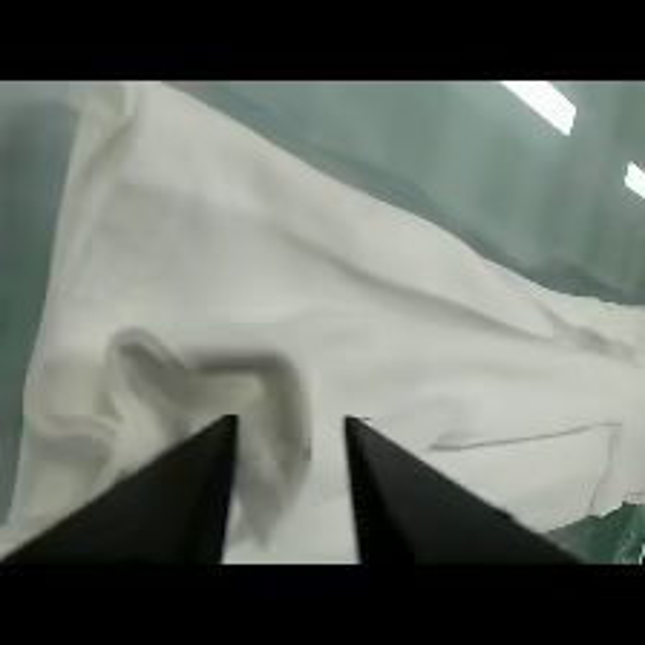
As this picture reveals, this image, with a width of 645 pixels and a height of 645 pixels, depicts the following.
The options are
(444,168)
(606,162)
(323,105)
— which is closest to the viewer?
(323,105)

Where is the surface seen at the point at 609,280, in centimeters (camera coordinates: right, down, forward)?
(21.9, -3.8, 49.1)

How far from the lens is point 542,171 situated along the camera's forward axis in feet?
1.194

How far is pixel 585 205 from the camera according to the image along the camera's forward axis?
0.423m

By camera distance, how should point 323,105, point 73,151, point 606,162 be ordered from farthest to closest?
point 606,162
point 323,105
point 73,151

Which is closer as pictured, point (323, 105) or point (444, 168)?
point (323, 105)

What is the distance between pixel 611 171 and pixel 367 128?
10.76 inches

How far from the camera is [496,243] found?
339mm

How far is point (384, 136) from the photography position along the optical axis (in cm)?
25.0

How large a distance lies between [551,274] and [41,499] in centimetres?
32.4

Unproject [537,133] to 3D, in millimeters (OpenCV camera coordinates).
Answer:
(119, -101, 348)

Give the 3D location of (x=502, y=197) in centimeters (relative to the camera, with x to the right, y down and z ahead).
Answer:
(9.8, -6.6, 33.4)

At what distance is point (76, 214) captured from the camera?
0.535 feet

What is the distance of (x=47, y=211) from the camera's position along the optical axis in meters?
0.158

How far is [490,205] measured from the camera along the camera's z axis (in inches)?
12.82

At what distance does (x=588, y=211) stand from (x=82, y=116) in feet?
1.166

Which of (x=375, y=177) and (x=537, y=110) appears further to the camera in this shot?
(x=537, y=110)

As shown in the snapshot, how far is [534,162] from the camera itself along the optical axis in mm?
352

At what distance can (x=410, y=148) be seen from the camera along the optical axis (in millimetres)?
264

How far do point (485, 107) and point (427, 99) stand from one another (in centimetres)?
4.9

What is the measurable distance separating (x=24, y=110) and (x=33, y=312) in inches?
1.75

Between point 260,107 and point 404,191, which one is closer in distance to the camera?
point 260,107

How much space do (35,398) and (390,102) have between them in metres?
0.161
